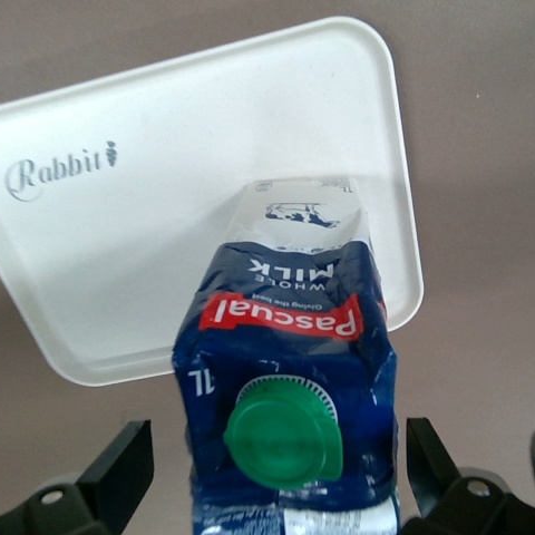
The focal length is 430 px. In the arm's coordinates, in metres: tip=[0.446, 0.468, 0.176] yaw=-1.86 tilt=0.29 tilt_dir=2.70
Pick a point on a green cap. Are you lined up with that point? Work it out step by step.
Green cap: pixel (281, 437)
Spot straight below the gripper: (279, 426)
Error right in the picture ~ 0.005 m
Error up in the picture ~ 0.029 m, ignoring height (the point only appears below the landing spot because of the viewpoint)
Picture right, in the arm's axes = (cos(yaw), sin(yaw)) = (cos(-1.86), sin(-1.86)) = (-0.285, -0.958)
Picture up, in the arm's axes = (-sin(yaw), cos(yaw)) = (0.958, -0.285)
Move = error right * picture right + error up * picture up = 0.005 * (-0.285, -0.958) + 0.029 * (0.958, -0.285) = (0.026, -0.013) m
Target = tip + move = (0.446, 0.468) + (0.026, -0.013) = (0.472, 0.455) m
Length of the move = sqrt(0.026**2 + (-0.013)**2) = 0.029 m
Lined up (within 0.02 m)? 0.029 >= 0.02, so no
